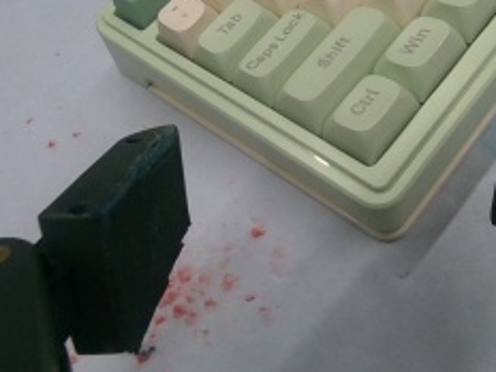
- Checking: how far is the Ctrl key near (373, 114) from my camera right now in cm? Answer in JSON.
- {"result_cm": 12.1}
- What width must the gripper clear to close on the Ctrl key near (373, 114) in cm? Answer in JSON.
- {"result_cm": 2.2}
